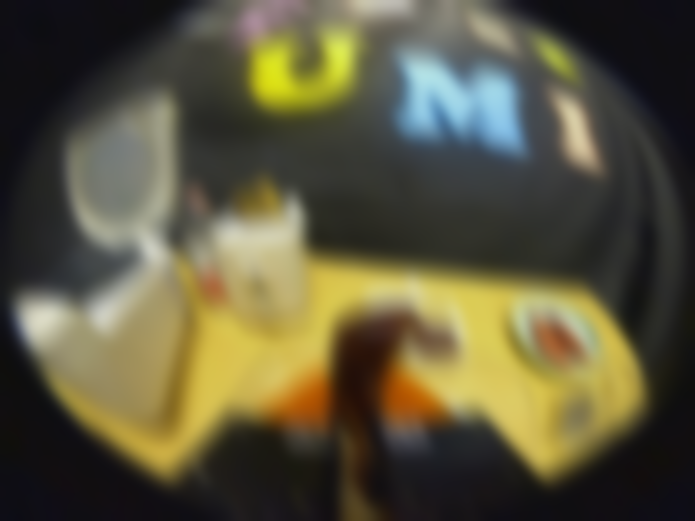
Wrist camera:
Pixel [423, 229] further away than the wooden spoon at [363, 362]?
Yes
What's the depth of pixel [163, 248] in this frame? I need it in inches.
9.4
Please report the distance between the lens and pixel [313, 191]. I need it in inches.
21.9
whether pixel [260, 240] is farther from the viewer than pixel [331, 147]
No
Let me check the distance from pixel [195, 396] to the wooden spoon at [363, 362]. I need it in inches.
10.9
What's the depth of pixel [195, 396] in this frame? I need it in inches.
7.6
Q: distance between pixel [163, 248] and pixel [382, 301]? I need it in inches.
13.7
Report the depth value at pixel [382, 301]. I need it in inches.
14.9
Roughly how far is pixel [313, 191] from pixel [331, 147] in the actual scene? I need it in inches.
5.3
